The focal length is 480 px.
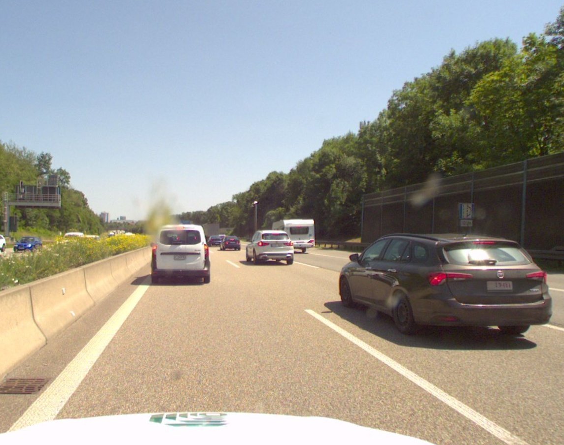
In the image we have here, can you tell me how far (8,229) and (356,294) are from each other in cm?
6955

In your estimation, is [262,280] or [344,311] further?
[262,280]

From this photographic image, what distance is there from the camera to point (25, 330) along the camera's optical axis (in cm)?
560

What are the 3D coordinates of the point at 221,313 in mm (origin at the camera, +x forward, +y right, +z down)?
(8889, -1210, 1696)

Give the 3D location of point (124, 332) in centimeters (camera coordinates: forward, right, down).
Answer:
(701, -245, 169)

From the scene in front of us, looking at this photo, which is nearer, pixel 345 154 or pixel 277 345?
pixel 277 345

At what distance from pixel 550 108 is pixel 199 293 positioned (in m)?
23.8

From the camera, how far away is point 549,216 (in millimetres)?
23394

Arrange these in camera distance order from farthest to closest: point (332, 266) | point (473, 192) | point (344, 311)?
1. point (473, 192)
2. point (332, 266)
3. point (344, 311)

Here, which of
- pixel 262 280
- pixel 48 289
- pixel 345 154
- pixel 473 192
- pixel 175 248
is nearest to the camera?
pixel 48 289

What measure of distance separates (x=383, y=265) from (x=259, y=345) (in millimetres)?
2940

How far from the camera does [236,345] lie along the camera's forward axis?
252 inches

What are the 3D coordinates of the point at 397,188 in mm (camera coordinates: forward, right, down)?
(45398, 9465, -2946)

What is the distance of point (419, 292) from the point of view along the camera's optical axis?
7026 mm

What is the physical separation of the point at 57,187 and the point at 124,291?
2491 inches

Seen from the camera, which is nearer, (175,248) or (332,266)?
(175,248)

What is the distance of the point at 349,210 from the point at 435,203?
116 ft

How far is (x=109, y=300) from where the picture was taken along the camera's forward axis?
1028cm

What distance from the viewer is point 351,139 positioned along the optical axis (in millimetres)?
77727

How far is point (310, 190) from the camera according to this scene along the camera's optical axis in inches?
3179

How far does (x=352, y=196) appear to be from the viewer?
220 ft

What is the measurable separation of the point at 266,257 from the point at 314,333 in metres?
15.3

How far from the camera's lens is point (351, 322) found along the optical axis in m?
8.36
